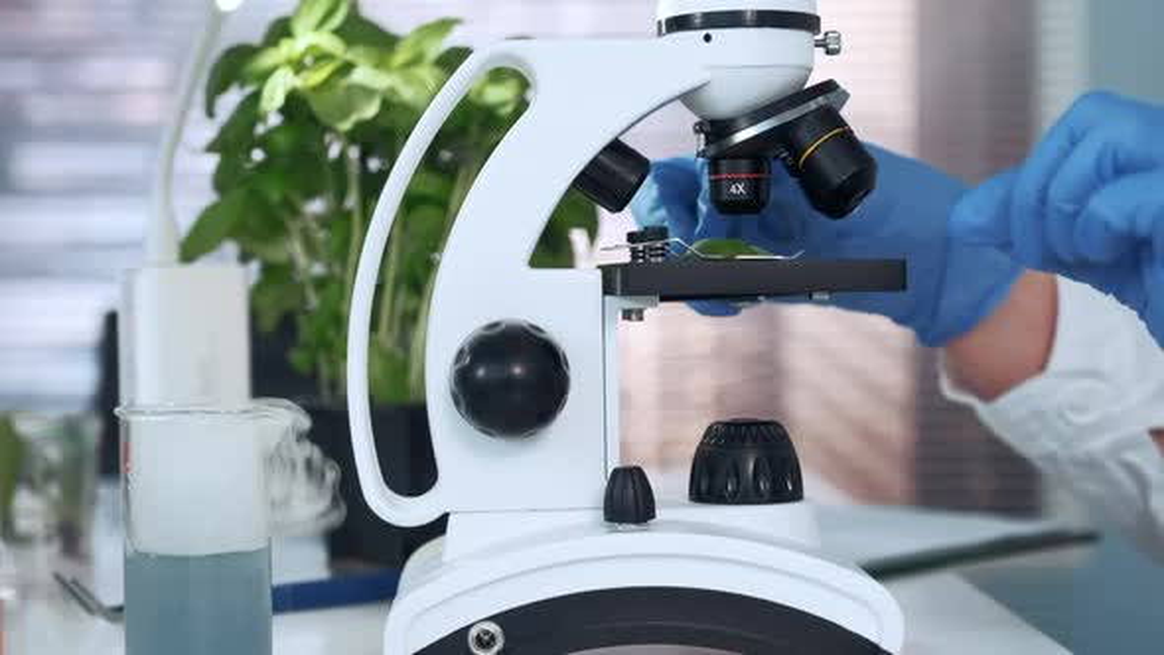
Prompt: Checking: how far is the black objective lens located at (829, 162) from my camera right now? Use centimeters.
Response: About 71.5 cm

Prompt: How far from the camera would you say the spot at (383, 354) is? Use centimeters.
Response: About 95.5 cm

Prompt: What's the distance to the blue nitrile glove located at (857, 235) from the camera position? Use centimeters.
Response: About 94.5 cm

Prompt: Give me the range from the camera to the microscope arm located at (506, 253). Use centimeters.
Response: About 71.0 cm

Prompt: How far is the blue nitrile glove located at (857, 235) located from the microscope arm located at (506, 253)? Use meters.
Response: About 0.272 m

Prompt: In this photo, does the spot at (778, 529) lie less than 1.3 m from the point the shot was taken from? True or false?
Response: True

